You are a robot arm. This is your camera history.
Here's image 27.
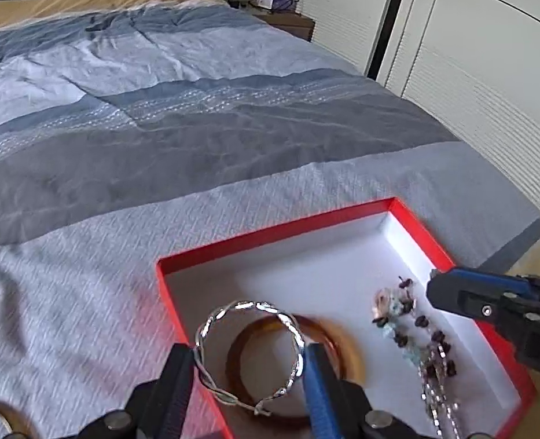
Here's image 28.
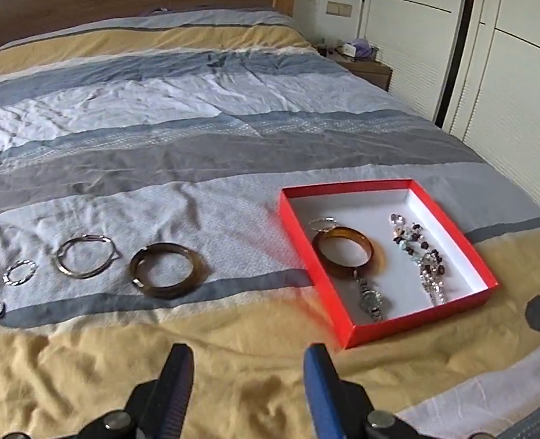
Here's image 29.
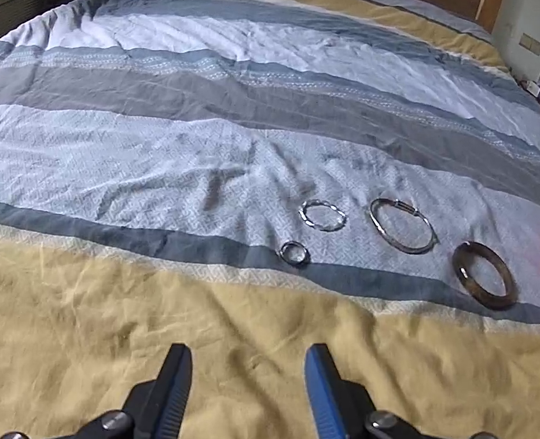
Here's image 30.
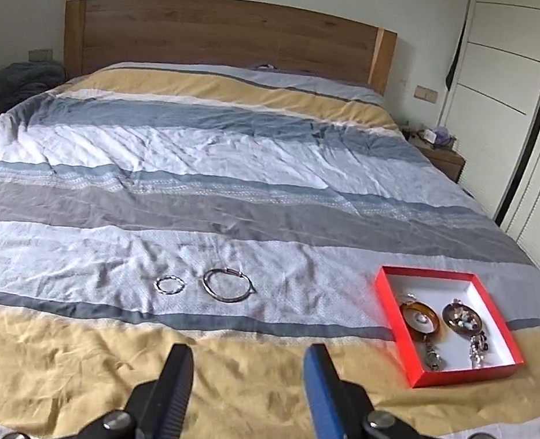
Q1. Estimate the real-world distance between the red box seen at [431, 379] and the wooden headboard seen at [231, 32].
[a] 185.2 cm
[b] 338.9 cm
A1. a

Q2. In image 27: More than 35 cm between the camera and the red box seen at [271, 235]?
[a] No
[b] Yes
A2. a

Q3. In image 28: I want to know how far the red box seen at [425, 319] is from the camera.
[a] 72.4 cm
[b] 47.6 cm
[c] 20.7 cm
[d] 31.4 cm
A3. d

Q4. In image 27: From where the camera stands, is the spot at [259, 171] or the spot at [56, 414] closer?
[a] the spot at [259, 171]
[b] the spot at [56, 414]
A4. b

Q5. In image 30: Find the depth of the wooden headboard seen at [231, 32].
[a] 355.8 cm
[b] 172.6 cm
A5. b

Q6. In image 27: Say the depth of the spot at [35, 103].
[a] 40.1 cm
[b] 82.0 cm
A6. a

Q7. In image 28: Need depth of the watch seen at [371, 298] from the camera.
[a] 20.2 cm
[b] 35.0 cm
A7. b

